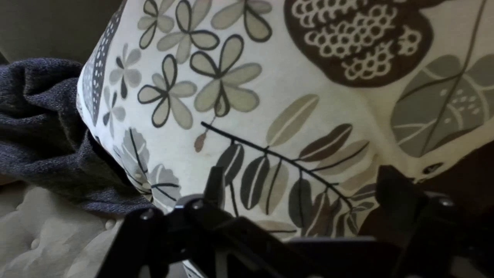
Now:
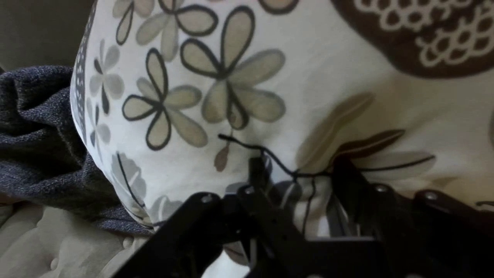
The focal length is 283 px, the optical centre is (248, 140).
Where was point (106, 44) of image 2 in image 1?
[129, 47]
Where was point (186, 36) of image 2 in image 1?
[197, 49]
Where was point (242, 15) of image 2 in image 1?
[236, 40]
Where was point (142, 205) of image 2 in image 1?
[145, 171]
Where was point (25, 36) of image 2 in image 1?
[34, 30]
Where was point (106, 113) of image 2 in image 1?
[124, 98]
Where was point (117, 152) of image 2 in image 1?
[130, 127]
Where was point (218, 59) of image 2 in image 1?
[217, 66]
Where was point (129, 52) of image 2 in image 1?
[149, 55]
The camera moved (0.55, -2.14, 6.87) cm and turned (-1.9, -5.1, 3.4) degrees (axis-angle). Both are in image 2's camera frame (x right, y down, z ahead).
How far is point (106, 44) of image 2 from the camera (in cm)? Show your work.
In image 1: (129, 47)
Lens distortion: small
Without the rotation = (129, 47) rotated by (1.9, 5.1, -3.4) degrees = (151, 46)
Parallax in x = 151 − 106 = 45 px
Pixels from centre = 151 − 248 = -97 px
Depth = (focal length × move right − pixels from centre × move ahead) / parallax = (283 × 0.55 − (-97) × 6.87) / 45 = (155.65 − (-666.39)) / 45 = 822.04 / 45 = 18.3 cm
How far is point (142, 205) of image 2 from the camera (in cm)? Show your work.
In image 1: (145, 171)
Lens distortion: small
Without the rotation = (145, 171) rotated by (1.9, 5.1, -3.4) degrees = (175, 166)
Parallax in y = 166 − 205 = -39 px
Pixels from centre = 166 − 140 = 26 px
Depth = (focal length × move down − pixels from centre × move ahead) / parallax = (283 × (-2.14) − 26 × 6.87) / (-39) = (-605.62 − 178.62) / (-39) = -784.24 / (-39) = 20.1 cm
